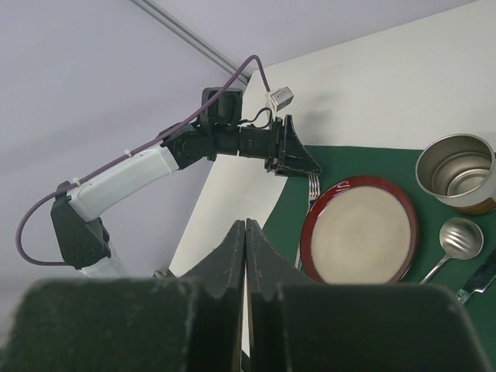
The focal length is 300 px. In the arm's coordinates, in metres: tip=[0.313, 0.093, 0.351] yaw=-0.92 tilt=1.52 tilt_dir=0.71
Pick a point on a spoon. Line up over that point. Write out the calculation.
Spoon: pixel (460, 235)
Where the gripper would land: (469, 320)
Gap right in the image ≈ 0.030 m (measured parallel to the ground, though from here the point appears left of the landing spot)
Gap up in the image ≈ 0.087 m
Image right, in the arm's axes = (cos(yaw), sin(yaw)) = (cos(-0.92), sin(-0.92)) = (0.606, -0.796)
Image up, in the arm's axes = (-sin(yaw), cos(yaw)) = (0.796, 0.606)
Move = gap right × image right + gap up × image up = 0.030 × (0.606, -0.796) + 0.087 × (0.796, 0.606) = (0.087, 0.029) m
New position = tip + move = (0.313, 0.093) + (0.087, 0.029) = (0.400, 0.122) m
Length of the move = √(0.087² + 0.029²) = 0.092 m
Lined up already (within 0.02 m)? 0.092 ≥ 0.02, so no
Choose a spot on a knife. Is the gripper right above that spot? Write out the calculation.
Knife: pixel (484, 275)
Where the gripper would land: (469, 320)
Gap right in the image ≈ 0.031 m
Gap up in the image ≈ 0.044 m
Image right, in the arm's axes = (cos(yaw), sin(yaw)) = (cos(-0.92), sin(-0.92)) = (0.606, -0.796)
Image up, in the arm's axes = (-sin(yaw), cos(yaw)) = (0.796, 0.606)
Move = gap right × image right + gap up × image up = 0.031 × (0.606, -0.796) + 0.044 × (0.796, 0.606) = (0.054, 0.002) m
New position = tip + move = (0.313, 0.093) + (0.054, 0.002) = (0.367, 0.095) m
Length of the move = √(0.054² + 0.002²) = 0.054 m
Lined up (within 0.02 m)? 0.054 ≥ 0.02, so no
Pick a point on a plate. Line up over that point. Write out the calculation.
Plate: pixel (360, 228)
Where the gripper would land: (469, 320)
Gap right in the image ≈ -0.095 m
Gap up in the image ≈ 0.150 m
Image right, in the arm's axes = (cos(yaw), sin(yaw)) = (cos(-0.92), sin(-0.92)) = (0.606, -0.796)
Image up, in the arm's axes = (-sin(yaw), cos(yaw)) = (0.796, 0.606)
Move = gap right × image right + gap up × image up = -0.095 × (0.606, -0.796) + 0.150 × (0.796, 0.606) = (0.062, 0.167) m
New position = tip + move = (0.313, 0.093) + (0.062, 0.167) = (0.375, 0.260) m
Length of the move = √(0.062² + 0.167²) = 0.178 m
Lined up already (within 0.02 m)? 0.178 ≥ 0.02, so no
